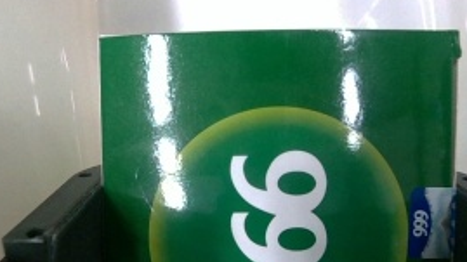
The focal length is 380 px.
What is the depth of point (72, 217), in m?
0.07
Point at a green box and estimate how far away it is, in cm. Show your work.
Position in the image: (280, 129)
Endpoints: (111, 203), (448, 203)
Span in the image = 448 - 111 = 337 px
Real span ~ 7.2 cm
Depth = focal length * real span / span in the image = 380 * 7.2 / 337 = 8.1 cm
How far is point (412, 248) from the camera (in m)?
0.08
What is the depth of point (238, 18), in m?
0.17
